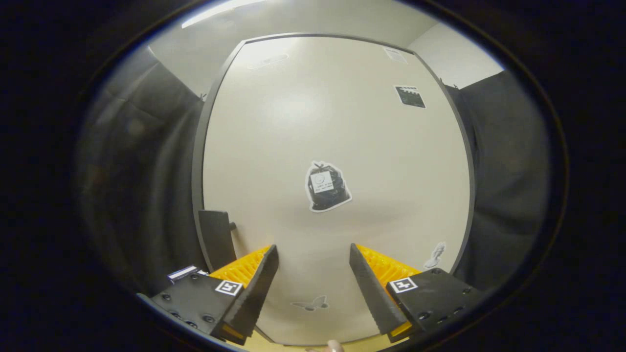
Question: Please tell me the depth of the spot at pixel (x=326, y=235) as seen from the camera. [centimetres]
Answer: 14.5 centimeters

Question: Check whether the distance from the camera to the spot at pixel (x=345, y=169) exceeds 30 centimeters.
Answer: No

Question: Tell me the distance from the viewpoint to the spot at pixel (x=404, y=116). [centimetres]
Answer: 14.9 centimeters

